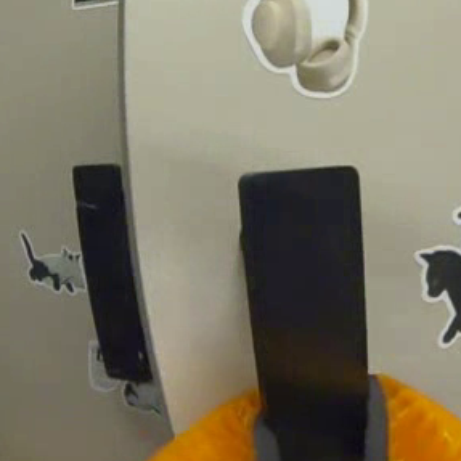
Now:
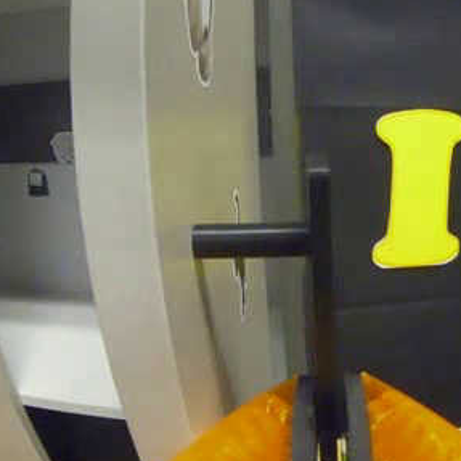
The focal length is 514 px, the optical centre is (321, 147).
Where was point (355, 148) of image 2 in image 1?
out of view
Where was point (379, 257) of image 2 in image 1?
out of view
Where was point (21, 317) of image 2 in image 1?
hidden
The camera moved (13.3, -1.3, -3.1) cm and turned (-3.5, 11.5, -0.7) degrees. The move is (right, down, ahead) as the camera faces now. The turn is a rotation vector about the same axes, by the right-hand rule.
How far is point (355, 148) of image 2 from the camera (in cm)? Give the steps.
Match in image 1: out of view, so can't triangulate
Estimated depth ~ 91.9 cm
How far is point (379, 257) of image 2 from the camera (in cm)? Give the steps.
Match in image 1: out of view, so can't triangulate
Estimated depth ~ 94.7 cm
